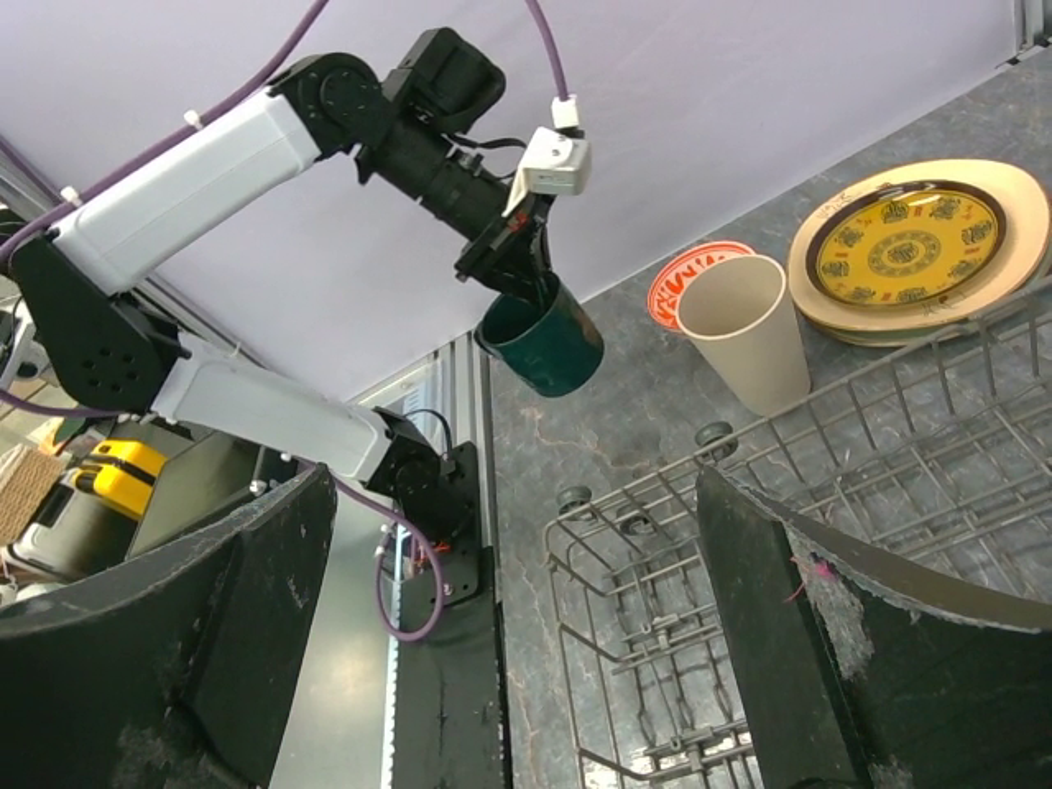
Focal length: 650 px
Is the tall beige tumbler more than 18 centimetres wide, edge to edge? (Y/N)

N

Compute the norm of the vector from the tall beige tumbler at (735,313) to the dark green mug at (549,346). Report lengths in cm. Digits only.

16.2

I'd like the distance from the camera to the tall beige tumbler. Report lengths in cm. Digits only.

54.9

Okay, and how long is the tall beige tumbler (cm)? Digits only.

13.5

